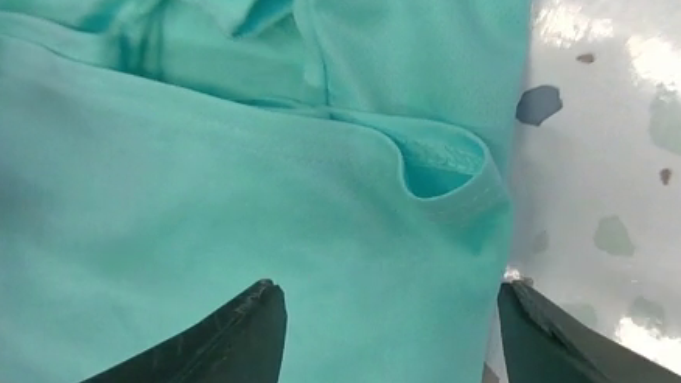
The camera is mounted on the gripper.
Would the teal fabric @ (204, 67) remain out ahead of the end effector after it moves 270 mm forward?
No
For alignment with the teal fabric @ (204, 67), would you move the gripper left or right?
Left
